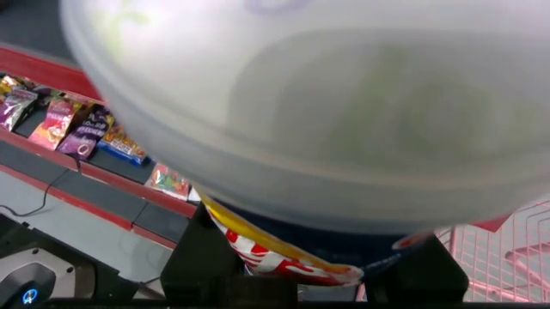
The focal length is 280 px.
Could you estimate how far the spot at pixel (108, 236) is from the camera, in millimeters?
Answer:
Measured from the camera, the spot at pixel (108, 236) is 1182 mm away.
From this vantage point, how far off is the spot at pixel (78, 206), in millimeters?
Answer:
Measured from the camera, the spot at pixel (78, 206) is 1220 mm away.
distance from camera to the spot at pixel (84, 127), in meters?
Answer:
Along the camera's viewing axis, the spot at pixel (84, 127) is 0.841 m out.
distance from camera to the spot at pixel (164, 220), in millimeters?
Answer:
The estimated depth of the spot at pixel (164, 220) from the camera is 1118 mm.
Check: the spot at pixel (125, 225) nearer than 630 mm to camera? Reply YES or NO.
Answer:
NO
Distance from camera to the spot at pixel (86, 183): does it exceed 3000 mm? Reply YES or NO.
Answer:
NO
